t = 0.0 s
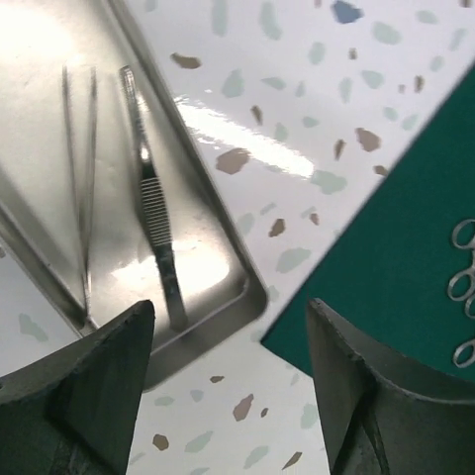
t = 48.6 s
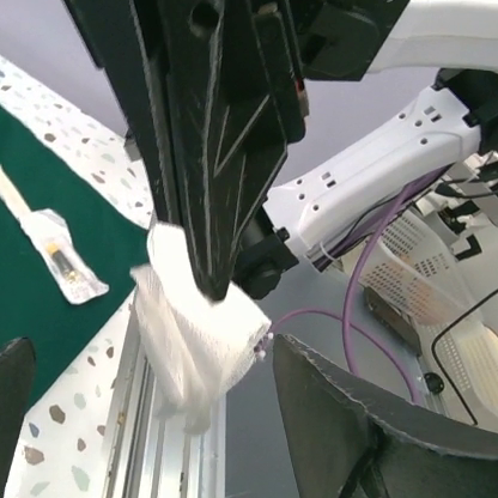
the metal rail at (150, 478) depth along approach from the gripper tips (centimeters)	4.7
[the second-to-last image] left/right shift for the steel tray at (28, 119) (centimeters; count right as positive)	-8.9
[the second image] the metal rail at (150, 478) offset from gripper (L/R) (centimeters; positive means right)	-1.7
